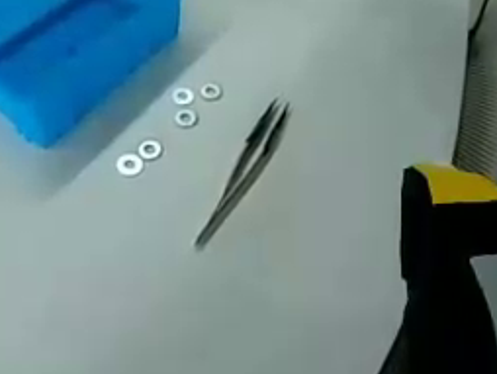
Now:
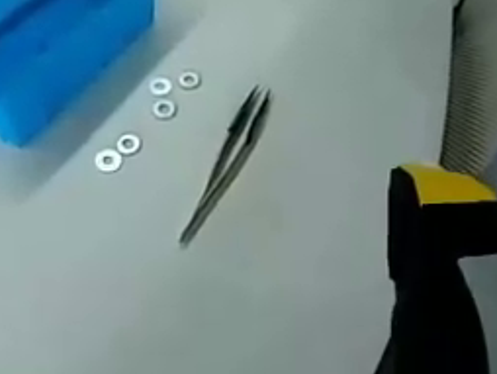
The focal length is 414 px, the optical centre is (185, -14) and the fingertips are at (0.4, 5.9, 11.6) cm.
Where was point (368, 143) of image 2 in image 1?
[381, 158]
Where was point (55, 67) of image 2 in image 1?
[82, 72]
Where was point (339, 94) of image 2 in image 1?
[355, 110]
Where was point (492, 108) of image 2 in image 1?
out of view
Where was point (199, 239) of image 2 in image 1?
[215, 243]
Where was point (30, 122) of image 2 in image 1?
[57, 123]
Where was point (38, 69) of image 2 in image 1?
[65, 73]
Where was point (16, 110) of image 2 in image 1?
[43, 112]
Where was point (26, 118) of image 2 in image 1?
[53, 119]
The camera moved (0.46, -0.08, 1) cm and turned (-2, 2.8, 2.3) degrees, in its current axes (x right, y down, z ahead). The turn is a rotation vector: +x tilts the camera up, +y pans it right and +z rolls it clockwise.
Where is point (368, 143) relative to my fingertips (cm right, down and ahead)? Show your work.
In image 1: (381, 158)
Lens distortion: too large to triangulate
Depth by eye ≈ 23.5 cm
Right of the camera ≈ 11.8 cm
Down from the camera ≈ 10.2 cm
Offset = (right, down, depth) − fingertips = (11.8, 10.2, 23.5) − (0.4, 5.9, 11.6) = (11.4, 4.3, 11.9) cm
Between the fingers? no
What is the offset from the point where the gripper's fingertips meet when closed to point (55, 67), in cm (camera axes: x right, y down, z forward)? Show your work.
In image 1: (82, 72)
Lens distortion: too large to triangulate
Depth by eye ≈ 23.5 cm
Right of the camera ≈ -7.8 cm
Down from the camera ≈ 4.8 cm
Offset = (right, down, depth) − fingertips = (-7.8, 4.8, 23.5) − (0.4, 5.9, 11.6) = (-8.2, -1.1, 11.9) cm
Between the fingers? no
